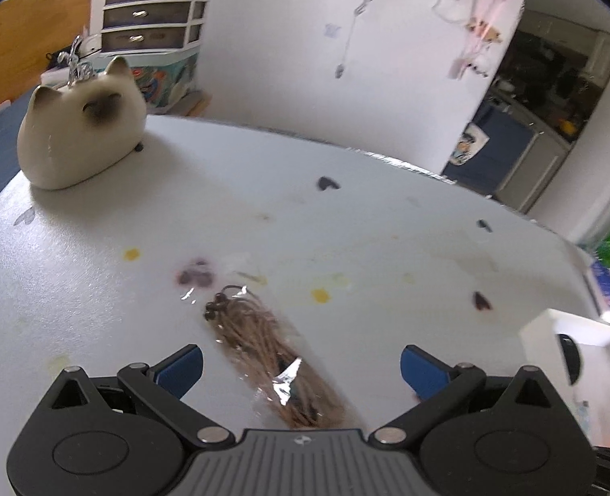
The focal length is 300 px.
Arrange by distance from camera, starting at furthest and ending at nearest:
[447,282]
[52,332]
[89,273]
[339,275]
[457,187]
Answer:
1. [457,187]
2. [447,282]
3. [339,275]
4. [89,273]
5. [52,332]

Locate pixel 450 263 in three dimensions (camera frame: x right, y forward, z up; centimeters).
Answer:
(16.9, 31.9, -1.5)

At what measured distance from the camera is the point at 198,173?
31.5 centimetres

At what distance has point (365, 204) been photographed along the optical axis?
0.349 meters

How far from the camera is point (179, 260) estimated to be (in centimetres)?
23.2

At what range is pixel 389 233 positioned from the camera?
32.4 cm

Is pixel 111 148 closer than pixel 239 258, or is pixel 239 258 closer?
pixel 239 258

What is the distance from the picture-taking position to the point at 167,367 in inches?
3.92

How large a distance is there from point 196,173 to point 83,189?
0.438 feet

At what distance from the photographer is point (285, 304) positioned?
229mm

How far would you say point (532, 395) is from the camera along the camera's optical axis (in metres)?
0.069

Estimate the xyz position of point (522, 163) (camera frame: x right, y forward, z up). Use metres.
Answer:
(1.738, 1.885, 0.726)

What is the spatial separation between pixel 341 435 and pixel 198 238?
0.742 feet

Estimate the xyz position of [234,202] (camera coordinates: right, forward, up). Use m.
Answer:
(-0.071, 0.296, 0.047)

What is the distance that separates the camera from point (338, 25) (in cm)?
87.5

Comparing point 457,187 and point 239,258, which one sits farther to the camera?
point 457,187

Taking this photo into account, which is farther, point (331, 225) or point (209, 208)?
point (331, 225)

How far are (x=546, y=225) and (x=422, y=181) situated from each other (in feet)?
6.146

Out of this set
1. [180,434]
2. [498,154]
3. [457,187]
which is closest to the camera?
[180,434]

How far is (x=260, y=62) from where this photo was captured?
3.263 feet

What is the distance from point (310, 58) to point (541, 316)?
3.630 ft

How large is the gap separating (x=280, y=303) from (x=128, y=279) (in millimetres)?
124

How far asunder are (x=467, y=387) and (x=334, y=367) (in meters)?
0.137
